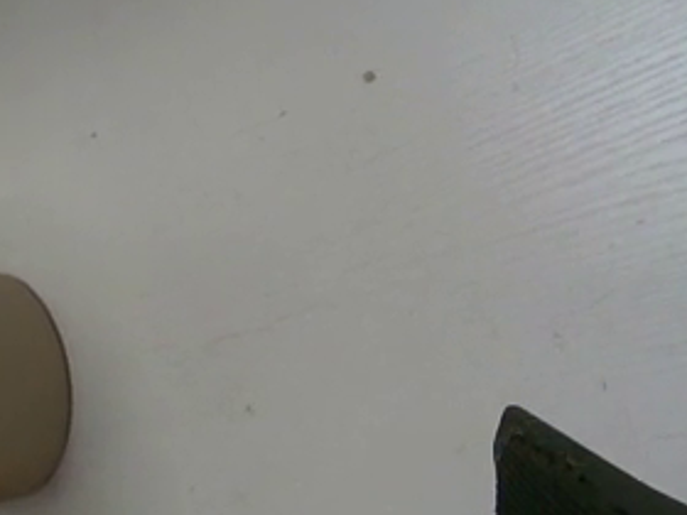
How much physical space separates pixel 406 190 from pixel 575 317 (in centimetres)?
10.0

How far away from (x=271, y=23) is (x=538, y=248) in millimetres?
189

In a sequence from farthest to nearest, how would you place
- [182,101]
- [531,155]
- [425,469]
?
[182,101], [425,469], [531,155]

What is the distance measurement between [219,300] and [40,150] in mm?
186

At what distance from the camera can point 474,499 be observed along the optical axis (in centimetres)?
44.0

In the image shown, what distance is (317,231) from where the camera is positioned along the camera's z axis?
0.489m

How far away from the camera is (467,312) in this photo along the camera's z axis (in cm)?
43.9

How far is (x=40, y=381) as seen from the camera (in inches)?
23.35

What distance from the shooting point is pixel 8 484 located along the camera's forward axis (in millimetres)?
597

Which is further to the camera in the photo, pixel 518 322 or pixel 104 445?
pixel 104 445

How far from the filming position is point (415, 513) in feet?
1.505

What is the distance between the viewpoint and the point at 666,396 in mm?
388

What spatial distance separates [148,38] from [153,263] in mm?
131

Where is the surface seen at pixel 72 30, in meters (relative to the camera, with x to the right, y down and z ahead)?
(-0.171, -0.142, 0.601)

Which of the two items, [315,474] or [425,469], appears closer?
[425,469]

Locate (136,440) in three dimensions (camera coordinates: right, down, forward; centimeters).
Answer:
(-12.8, 11.2, 57.8)

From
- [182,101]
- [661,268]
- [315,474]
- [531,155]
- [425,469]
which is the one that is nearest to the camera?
[661,268]

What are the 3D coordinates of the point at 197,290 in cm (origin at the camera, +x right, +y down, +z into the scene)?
(-8.3, 1.9, 54.1)

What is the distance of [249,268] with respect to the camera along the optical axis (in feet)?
1.697

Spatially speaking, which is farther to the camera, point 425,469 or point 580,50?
point 425,469

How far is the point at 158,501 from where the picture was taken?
567mm

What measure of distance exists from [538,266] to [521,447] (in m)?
0.293

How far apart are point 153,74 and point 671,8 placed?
0.958ft
